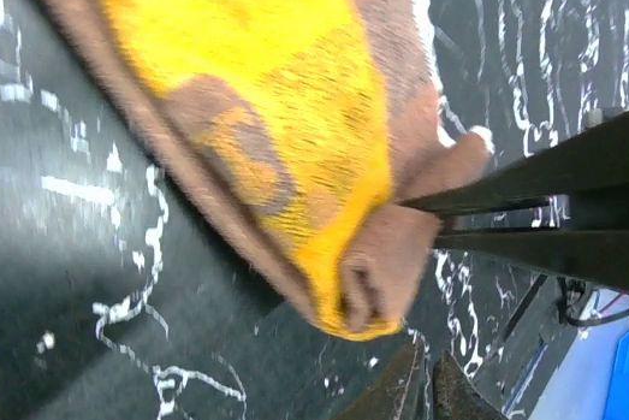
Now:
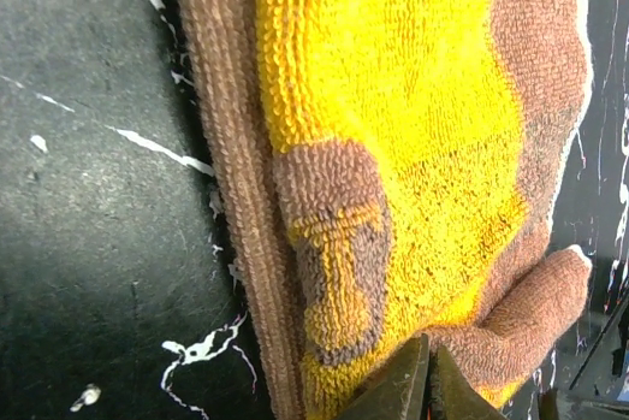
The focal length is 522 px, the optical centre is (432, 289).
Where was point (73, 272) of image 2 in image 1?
[26, 265]
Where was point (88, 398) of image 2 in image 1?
[47, 340]
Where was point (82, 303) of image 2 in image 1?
[34, 283]
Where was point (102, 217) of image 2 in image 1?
[39, 230]
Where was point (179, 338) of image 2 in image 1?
[104, 302]
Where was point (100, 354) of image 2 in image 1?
[51, 313]
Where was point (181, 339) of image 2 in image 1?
[105, 303]
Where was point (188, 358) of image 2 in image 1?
[112, 314]
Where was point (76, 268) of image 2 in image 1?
[27, 262]
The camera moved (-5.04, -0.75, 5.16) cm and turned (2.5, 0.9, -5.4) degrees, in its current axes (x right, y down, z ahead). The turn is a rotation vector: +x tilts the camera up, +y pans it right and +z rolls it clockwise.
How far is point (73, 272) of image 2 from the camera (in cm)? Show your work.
Match in image 1: (26, 265)
Lens distortion: too large to triangulate
Depth ≈ 7.6 cm
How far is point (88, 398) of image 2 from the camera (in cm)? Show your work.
Match in image 1: (47, 340)
Lens distortion: too large to triangulate
Depth ≈ 8.3 cm
